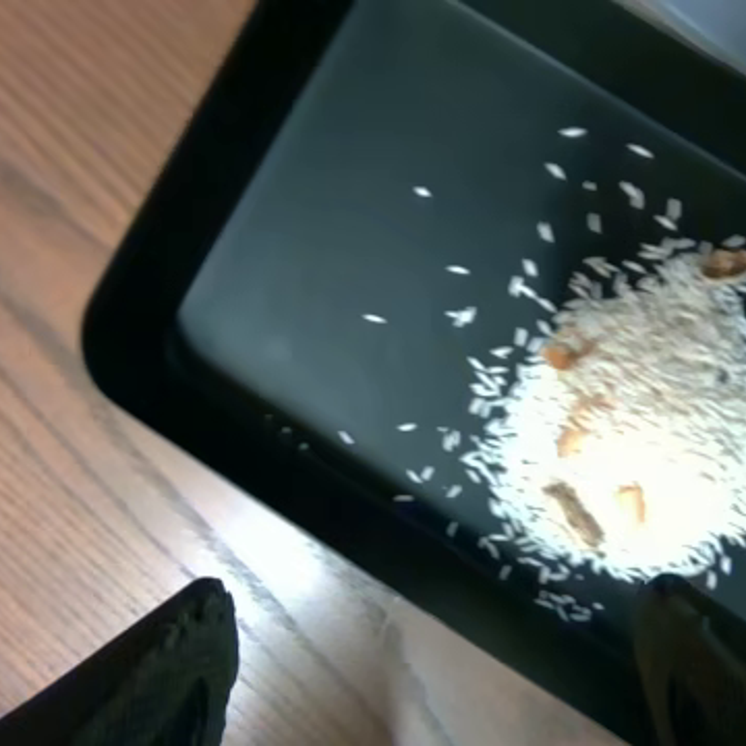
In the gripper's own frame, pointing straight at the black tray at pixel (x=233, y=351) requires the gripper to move down.
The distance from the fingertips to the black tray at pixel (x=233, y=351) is 18.1 cm.
